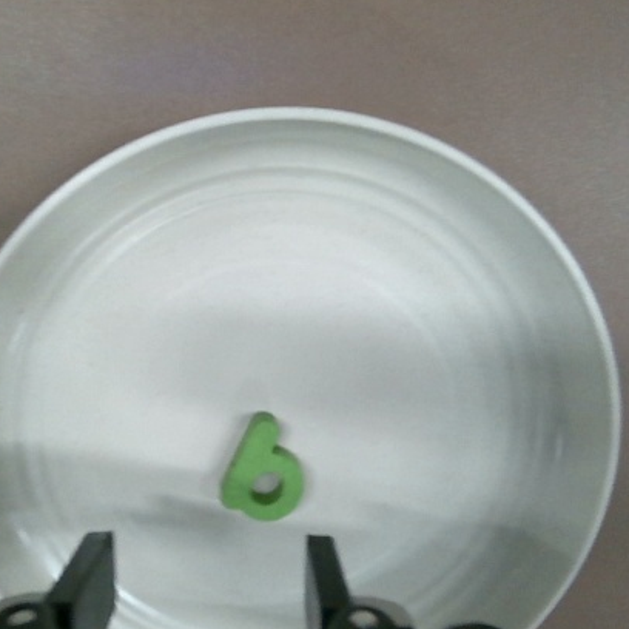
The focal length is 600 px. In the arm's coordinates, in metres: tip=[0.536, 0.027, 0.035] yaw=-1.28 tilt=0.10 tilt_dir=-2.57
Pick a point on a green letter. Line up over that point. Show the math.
Green letter: at (262, 469)
Where the gripper would land: (215, 506)
Offset right in the picture ≈ 0.015 m
Offset up in the picture ≈ 0.016 m
Picture right, in the arm's axes = (cos(yaw), sin(yaw)) = (cos(-1.28), sin(-1.28)) = (0.287, -0.958)
Picture up, in the arm's axes = (-sin(yaw), cos(yaw)) = (0.958, 0.287)
Move = offset right × picture right + offset up × picture up = 0.015 × (0.287, -0.958) + 0.016 × (0.958, 0.287) = (0.020, -0.010) m
Goal = tip + move = (0.536, 0.027) + (0.020, -0.010) = (0.556, 0.017) m
Length of the move = √(0.020² + (-0.010)²) = 0.022 m
Lined up before moving (within 0.02 m)? 0.022 ≥ 0.02, so no
